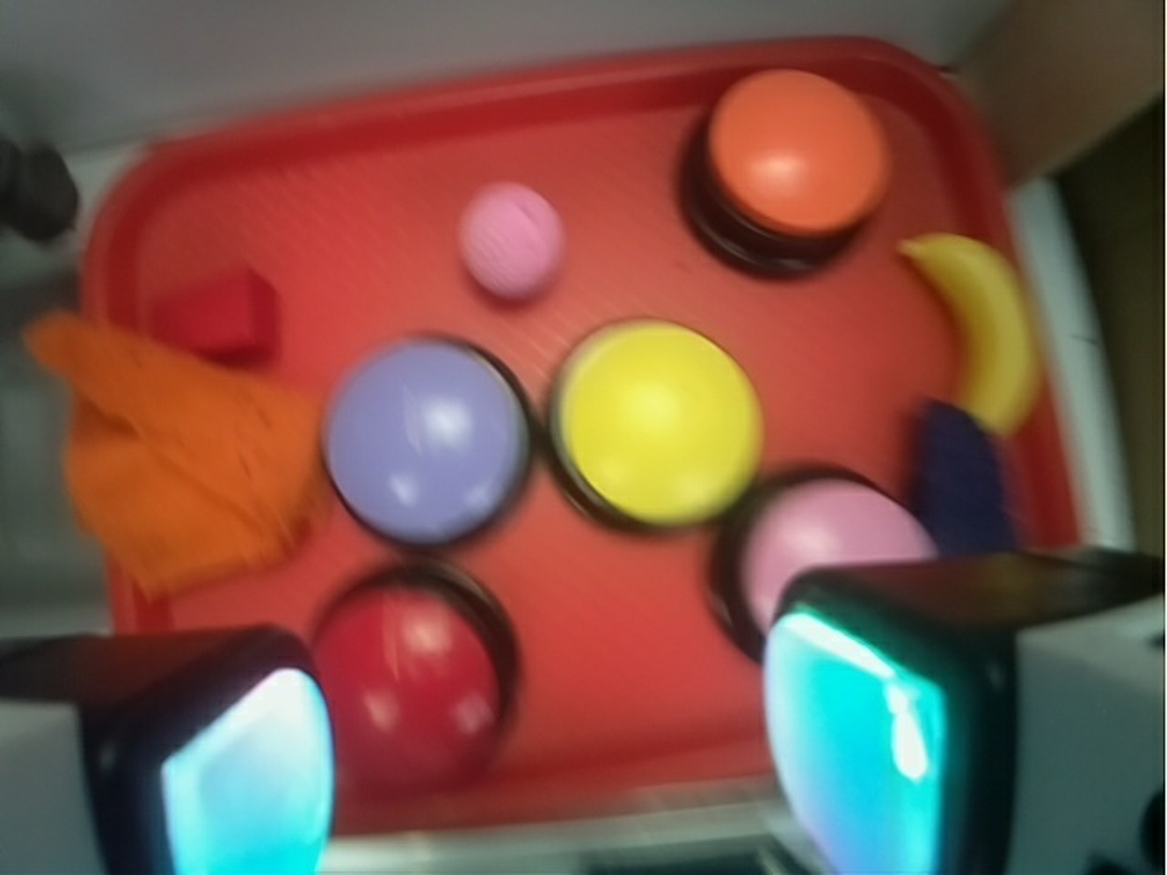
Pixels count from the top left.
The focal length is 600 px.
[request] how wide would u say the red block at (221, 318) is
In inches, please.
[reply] 1.4
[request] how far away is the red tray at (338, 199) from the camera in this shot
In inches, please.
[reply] 10.5
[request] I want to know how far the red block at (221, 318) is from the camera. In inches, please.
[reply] 9.6
